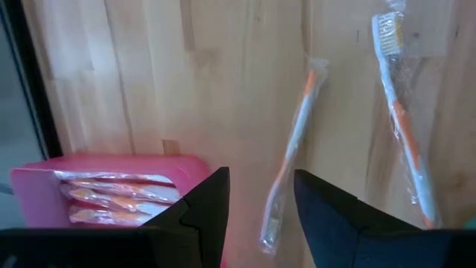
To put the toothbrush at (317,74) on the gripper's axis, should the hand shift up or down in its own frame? In the end effector's frame, pointing straight at the toothbrush at (317,74) requires the gripper to move up.
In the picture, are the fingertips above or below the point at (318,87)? The fingertips appear below the point at (318,87) in the picture.
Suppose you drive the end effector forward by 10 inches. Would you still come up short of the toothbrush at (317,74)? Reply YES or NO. NO
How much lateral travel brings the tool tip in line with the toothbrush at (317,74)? The lateral offset of the toothbrush at (317,74) from the gripper fingertips is 57 millimeters right.
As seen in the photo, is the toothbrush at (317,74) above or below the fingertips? The toothbrush at (317,74) appears above the fingertips in the photo.
